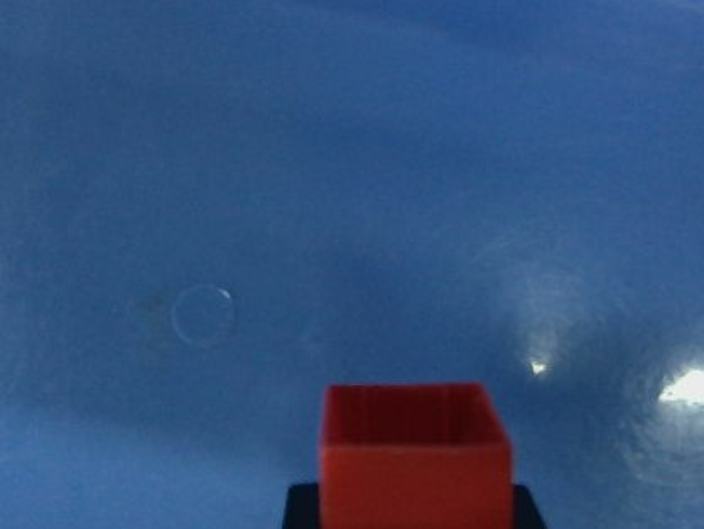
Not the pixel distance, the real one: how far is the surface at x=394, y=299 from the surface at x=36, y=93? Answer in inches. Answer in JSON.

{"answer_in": 4.2}

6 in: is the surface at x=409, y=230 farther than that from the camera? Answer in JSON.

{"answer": true}

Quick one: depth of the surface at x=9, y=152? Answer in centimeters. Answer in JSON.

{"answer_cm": 19.9}

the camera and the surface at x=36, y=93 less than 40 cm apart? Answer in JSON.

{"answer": true}

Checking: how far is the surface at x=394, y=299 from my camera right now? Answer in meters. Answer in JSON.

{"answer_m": 0.208}

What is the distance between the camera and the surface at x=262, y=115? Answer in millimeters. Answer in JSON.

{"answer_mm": 202}

